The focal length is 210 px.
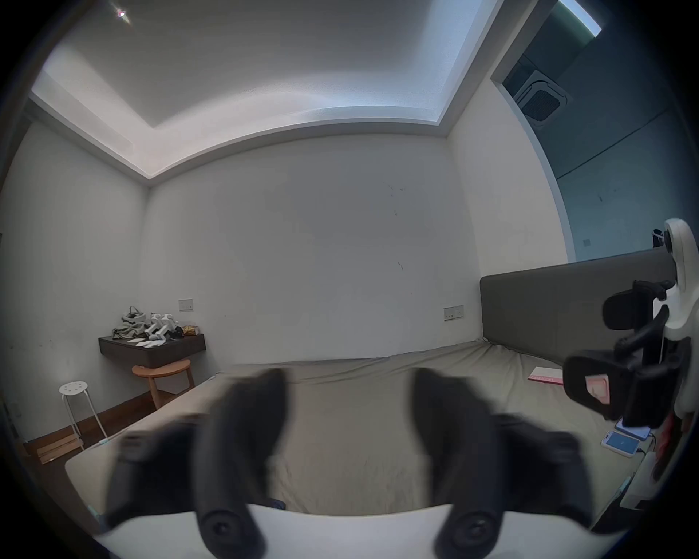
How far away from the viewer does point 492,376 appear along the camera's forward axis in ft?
2.674

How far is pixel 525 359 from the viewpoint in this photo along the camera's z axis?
0.869 meters

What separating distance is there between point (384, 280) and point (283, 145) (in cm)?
143.4

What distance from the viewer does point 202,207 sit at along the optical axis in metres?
1.463

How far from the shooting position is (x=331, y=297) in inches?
56.71

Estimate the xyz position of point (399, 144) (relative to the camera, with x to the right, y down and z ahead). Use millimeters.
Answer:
(433, -1180, 1510)

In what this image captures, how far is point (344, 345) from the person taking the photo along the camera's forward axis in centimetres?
142.2

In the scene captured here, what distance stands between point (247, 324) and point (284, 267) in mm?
525

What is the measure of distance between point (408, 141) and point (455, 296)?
1385 millimetres

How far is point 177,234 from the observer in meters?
1.448

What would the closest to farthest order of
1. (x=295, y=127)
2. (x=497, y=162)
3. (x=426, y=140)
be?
(x=497, y=162) < (x=295, y=127) < (x=426, y=140)

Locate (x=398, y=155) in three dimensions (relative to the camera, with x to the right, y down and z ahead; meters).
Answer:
(0.405, -1.051, 1.503)

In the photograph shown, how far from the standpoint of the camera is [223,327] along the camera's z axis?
4.664 ft

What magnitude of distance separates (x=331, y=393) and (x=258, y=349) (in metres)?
0.773

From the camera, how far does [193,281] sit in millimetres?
1434

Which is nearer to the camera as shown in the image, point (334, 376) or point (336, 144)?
point (334, 376)

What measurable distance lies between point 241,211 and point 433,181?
158.4 centimetres

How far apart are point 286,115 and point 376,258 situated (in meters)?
1.509

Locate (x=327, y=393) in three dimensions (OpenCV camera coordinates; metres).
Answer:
(-0.112, 0.568, 0.937)

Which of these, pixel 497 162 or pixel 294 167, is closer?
pixel 497 162

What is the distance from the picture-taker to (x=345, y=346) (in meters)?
1.422

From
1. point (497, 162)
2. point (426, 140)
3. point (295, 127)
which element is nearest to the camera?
point (497, 162)
